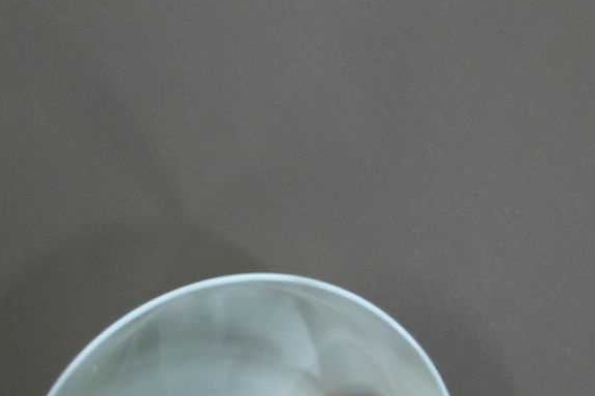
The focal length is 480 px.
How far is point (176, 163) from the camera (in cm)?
16.4
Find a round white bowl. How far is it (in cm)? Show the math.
Location: (207, 366)
Edges: (70, 364), (432, 364)
Apparent size = 432 - 70 = 362 px
Real size: about 11.3 cm
Distance = focal length * real size / apparent size = 480 * 11.3 / 362 = 15.0 cm
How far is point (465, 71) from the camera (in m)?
0.178
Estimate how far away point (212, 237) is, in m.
0.167
